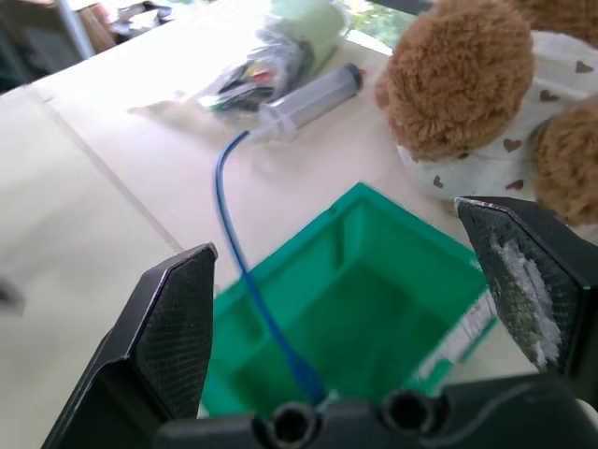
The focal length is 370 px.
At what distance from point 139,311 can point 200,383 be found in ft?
0.08

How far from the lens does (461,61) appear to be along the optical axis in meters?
0.18

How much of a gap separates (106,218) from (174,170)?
0.08 m

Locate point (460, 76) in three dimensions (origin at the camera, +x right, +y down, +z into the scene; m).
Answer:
(0.083, -0.074, 0.183)

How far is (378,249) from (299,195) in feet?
0.41

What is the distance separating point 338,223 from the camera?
0.808 feet

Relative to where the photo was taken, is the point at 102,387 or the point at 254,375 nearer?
the point at 102,387

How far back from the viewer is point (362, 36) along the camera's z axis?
1.732 feet

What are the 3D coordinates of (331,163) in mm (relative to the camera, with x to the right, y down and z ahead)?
(39, -65, 393)

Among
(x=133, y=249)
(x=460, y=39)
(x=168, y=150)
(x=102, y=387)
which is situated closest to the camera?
(x=102, y=387)

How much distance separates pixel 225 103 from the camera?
0.41 metres

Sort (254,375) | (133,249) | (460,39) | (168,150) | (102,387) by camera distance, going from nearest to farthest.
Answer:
(102,387) < (460,39) < (254,375) < (133,249) < (168,150)

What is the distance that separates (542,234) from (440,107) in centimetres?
14.9

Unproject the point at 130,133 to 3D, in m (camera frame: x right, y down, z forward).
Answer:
(-0.196, -0.109, 0.438)

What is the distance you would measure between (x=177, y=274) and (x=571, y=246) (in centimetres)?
7.5

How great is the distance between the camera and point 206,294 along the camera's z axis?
0.09 m

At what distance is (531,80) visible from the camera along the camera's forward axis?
0.18 meters

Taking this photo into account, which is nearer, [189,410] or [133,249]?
[189,410]

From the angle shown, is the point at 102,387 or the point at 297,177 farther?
the point at 297,177

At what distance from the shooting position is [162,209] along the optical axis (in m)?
0.36

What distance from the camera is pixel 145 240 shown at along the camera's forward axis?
33.3 centimetres

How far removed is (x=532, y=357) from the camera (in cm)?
7.1

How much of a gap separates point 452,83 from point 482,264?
0.13 meters
